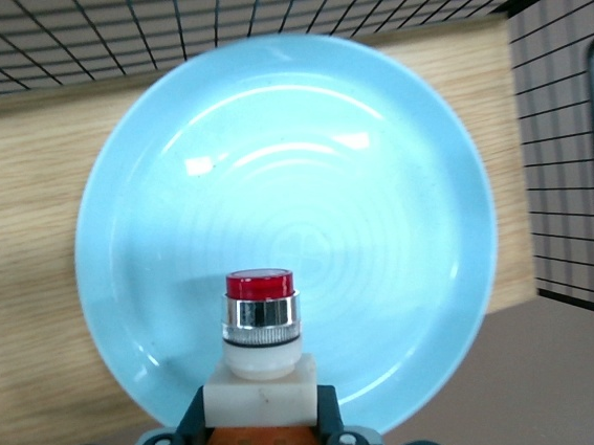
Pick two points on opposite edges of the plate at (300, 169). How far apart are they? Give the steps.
Actual size ≈ 19.7 cm
Edges: (77, 226), (496, 238)
Apparent size = √((496 − 77)² + (238 − 226)²) = 419 px
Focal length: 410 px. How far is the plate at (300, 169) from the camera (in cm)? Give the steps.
Distance = focal length × actual size / apparent size = 410 × 19.7 / 419 = 19.3 cm
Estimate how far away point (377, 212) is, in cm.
20.5
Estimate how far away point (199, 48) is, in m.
0.180
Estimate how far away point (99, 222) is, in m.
0.166
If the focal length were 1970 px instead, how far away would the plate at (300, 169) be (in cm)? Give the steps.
Distance = focal length × actual size / apparent size = 1970 × 19.7 / 419 = 92.6 cm
